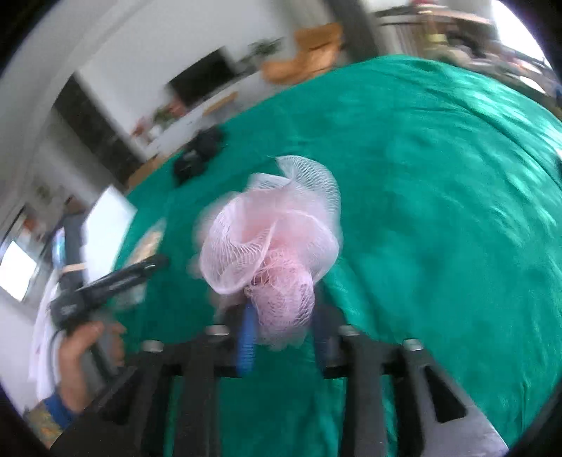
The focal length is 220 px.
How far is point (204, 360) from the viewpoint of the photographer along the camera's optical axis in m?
0.061

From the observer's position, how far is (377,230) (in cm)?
14.0

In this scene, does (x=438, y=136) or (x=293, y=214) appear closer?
(x=293, y=214)

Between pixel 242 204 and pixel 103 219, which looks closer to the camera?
pixel 242 204

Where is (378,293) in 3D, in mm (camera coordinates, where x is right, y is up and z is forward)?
(59, -35, 115)

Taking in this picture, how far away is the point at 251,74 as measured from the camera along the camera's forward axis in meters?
2.181

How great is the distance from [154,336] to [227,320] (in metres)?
0.149

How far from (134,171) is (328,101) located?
11.547 feet

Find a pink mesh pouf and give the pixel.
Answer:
(270, 242)

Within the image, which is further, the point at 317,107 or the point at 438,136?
the point at 317,107

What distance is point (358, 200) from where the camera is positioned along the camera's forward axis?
0.163 meters

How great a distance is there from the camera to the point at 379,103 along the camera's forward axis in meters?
0.242

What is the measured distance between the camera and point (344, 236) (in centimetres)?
15.0

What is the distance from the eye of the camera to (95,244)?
324mm

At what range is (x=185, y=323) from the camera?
0.167 metres

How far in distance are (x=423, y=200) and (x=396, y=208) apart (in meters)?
0.023

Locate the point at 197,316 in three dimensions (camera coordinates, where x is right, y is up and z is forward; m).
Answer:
(-0.069, -0.071, 0.166)

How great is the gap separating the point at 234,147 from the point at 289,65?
1869 mm
